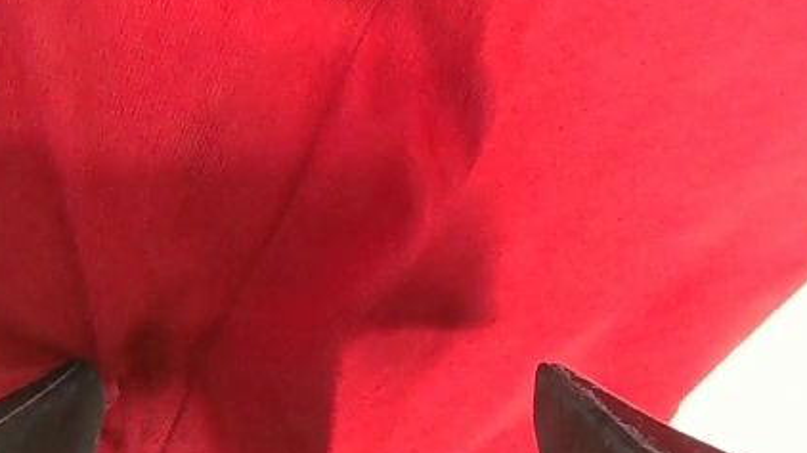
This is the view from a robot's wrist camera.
Is the red cloth @ column 310, row 109 less than 8 cm from the gripper's fingertips?
Yes
